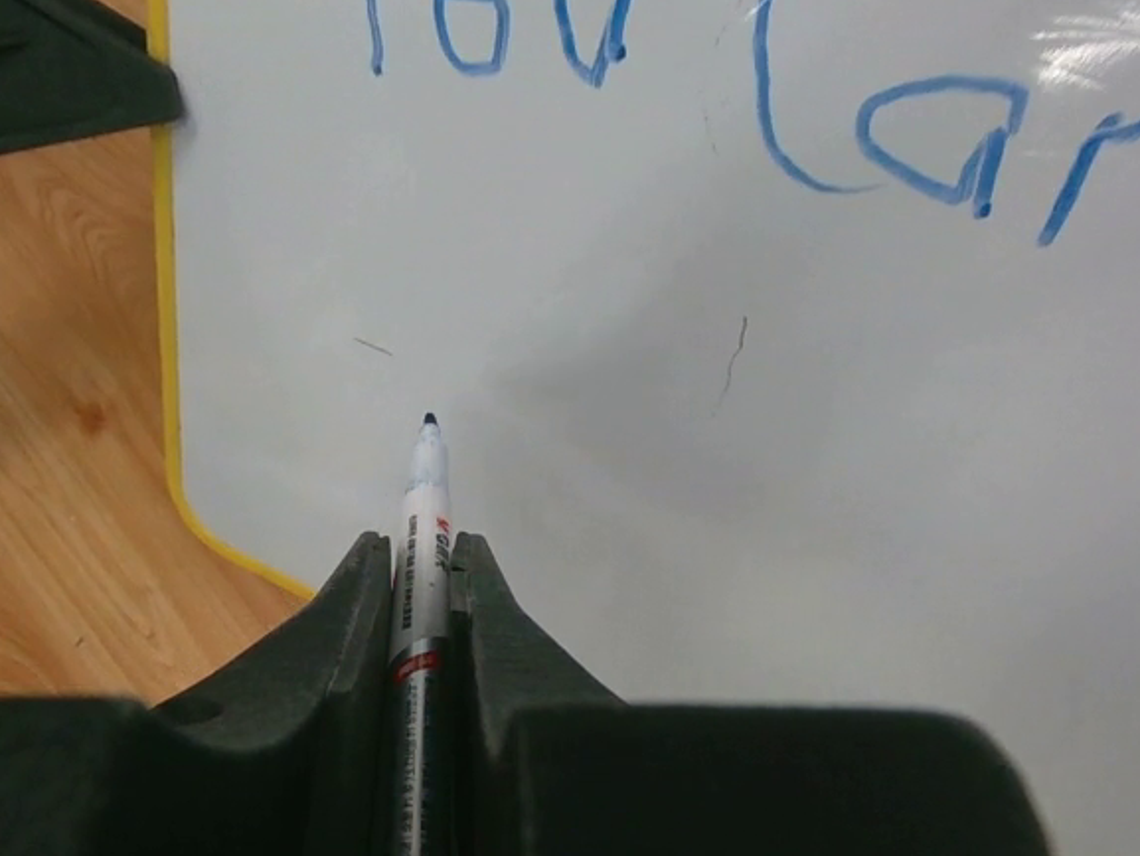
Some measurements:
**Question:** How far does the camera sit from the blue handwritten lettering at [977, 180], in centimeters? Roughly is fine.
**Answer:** 15

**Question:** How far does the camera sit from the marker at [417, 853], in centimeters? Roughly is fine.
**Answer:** 9

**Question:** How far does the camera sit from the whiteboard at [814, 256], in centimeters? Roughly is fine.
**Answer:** 17

